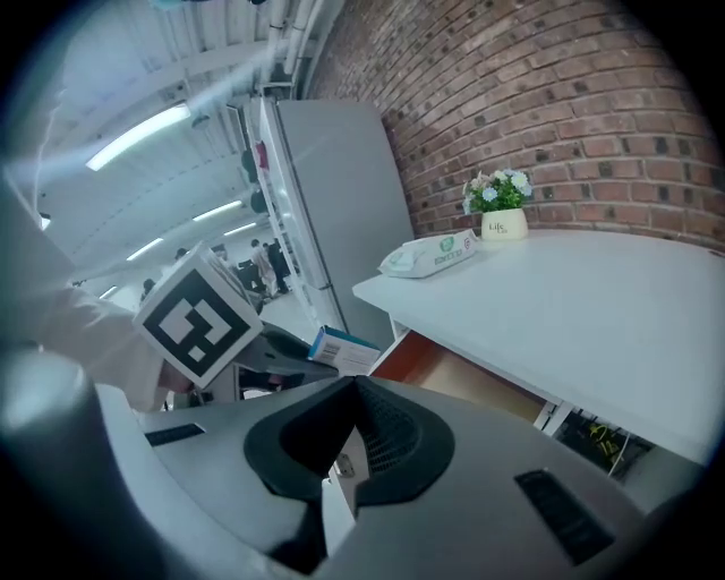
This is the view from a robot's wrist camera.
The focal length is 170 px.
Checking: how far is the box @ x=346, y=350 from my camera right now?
19.6 cm
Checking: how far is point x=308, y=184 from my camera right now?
57.1 cm
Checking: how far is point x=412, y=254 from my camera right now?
25.5 cm
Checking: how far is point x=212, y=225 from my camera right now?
296.8 cm
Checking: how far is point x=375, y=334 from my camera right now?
82.3 cm
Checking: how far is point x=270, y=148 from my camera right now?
54.1 cm
